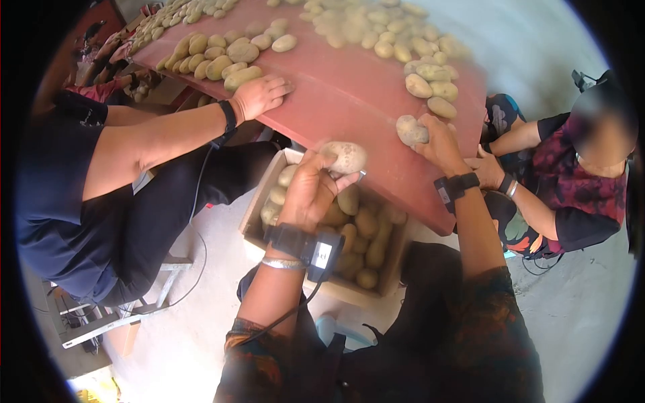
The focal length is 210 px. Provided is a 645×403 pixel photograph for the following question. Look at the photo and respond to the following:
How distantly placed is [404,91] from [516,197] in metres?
0.40

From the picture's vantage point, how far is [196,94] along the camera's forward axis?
0.62 metres

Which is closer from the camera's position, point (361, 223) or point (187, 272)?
point (361, 223)

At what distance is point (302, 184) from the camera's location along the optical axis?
263 millimetres

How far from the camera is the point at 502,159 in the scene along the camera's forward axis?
0.58 meters

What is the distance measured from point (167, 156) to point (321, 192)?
0.864ft

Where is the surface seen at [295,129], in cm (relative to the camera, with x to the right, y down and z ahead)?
(-6.8, -16.2, 40.2)

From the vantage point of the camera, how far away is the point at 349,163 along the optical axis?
28.8cm

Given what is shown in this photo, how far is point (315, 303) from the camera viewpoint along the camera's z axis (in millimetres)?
705

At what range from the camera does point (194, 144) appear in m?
0.29

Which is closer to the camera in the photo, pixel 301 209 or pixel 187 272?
pixel 301 209

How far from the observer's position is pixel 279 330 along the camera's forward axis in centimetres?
23.7

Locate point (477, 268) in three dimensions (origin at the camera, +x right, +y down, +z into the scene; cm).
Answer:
(23.0, 9.4, 24.9)

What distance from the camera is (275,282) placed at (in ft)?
0.81

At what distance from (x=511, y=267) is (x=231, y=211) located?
1.43 m

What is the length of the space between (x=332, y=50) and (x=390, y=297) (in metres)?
0.75

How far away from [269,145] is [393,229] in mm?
508

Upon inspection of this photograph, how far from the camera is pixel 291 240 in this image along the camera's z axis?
10.04 inches

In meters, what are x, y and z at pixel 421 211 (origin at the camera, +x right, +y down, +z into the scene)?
(0.180, 0.006, 0.371)

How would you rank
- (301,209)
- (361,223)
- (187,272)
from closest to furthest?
(301,209)
(361,223)
(187,272)

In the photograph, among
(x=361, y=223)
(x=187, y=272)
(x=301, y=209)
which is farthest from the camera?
(x=187, y=272)

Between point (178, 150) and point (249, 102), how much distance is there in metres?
0.18

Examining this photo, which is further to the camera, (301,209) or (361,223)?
(361,223)
